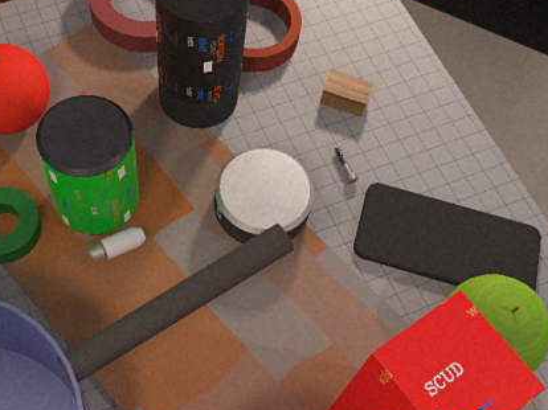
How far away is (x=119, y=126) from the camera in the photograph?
1.923ft

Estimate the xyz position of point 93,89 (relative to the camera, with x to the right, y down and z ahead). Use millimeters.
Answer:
(-173, -111, 730)

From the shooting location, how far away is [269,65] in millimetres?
758

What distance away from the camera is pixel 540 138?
1.899 metres

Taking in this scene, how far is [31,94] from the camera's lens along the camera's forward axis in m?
0.653

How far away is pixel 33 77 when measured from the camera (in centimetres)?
65.5

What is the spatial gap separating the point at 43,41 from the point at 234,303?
33.0 cm

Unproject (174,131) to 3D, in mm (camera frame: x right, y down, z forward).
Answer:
(-93, -69, 718)

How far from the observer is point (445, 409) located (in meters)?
0.431

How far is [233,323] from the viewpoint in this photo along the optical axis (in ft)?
2.099

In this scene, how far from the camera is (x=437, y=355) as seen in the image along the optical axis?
0.445 metres

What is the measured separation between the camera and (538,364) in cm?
59.9

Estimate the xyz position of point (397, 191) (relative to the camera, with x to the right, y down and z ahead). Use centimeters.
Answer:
(11.1, -1.3, 70.8)
